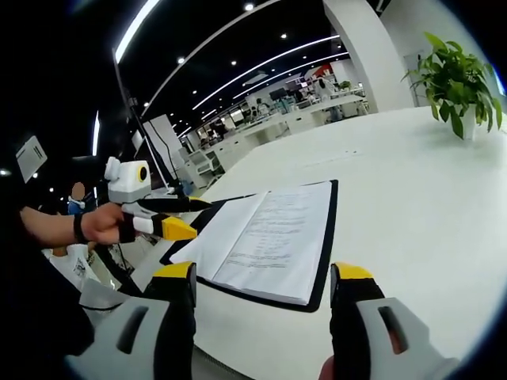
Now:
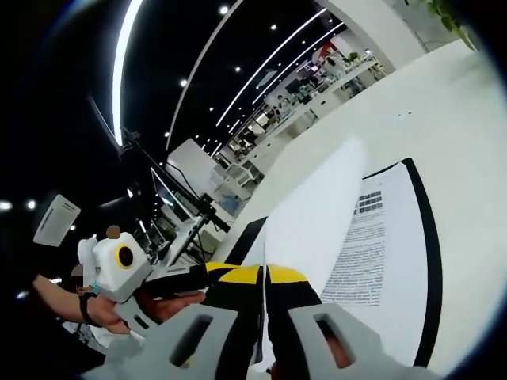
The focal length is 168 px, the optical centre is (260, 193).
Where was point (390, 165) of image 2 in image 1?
[321, 181]
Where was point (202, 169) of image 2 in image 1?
[167, 148]
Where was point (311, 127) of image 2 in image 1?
[280, 139]
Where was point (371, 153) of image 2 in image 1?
[314, 172]
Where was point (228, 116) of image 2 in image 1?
[206, 104]
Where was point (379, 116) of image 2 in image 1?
[332, 148]
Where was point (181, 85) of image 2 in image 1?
[178, 61]
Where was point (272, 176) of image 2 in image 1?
[233, 173]
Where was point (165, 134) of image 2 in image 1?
[145, 104]
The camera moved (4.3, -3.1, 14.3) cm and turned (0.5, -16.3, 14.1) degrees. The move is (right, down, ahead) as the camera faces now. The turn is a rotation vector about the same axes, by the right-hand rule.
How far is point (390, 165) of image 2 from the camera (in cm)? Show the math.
In image 1: (321, 181)
Lens distortion: too large to triangulate
Estimated depth ≈ 21.4 cm
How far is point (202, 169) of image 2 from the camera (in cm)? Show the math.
In image 1: (167, 148)
Lens distortion: too large to triangulate
Estimated depth ≈ 440.9 cm
